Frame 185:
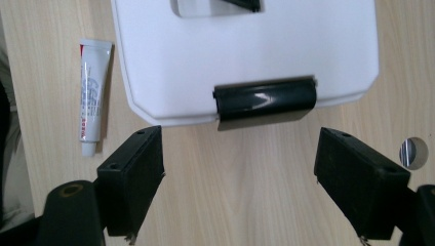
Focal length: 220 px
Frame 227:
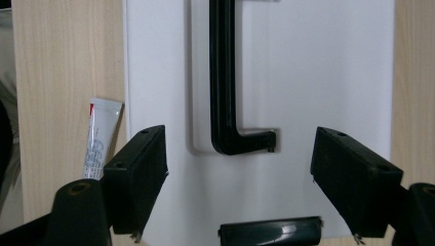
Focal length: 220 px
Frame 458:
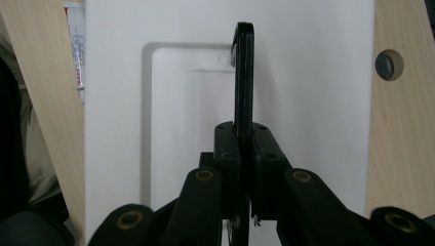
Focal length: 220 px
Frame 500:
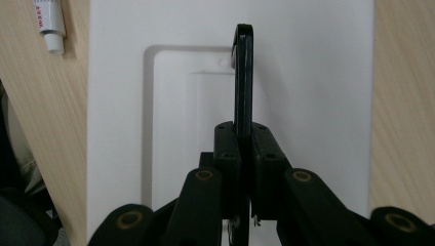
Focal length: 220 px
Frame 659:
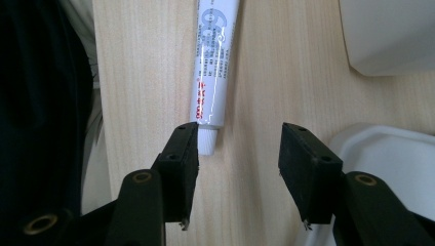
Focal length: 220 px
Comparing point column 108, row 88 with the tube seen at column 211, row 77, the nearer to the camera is the tube seen at column 211, row 77.
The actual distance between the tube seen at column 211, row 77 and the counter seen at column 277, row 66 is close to 4.6 centimeters.
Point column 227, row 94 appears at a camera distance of 15.1 centimeters.
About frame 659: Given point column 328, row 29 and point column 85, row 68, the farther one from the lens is point column 85, row 68.
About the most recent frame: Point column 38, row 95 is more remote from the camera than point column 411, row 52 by 11.1 centimeters.
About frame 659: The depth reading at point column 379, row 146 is 11.5 centimeters.
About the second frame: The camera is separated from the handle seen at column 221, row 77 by 12.3 centimeters.
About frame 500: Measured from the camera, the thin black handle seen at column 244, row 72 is 8.8 centimeters away.
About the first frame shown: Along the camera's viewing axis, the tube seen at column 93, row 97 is 25.0 centimeters out.
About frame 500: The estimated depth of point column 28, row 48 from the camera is 23.6 centimeters.
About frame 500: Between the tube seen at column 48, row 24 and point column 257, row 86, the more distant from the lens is the tube seen at column 48, row 24.
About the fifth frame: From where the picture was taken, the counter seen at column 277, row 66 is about 14.7 centimeters away.
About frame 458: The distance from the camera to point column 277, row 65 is 12.5 centimeters.
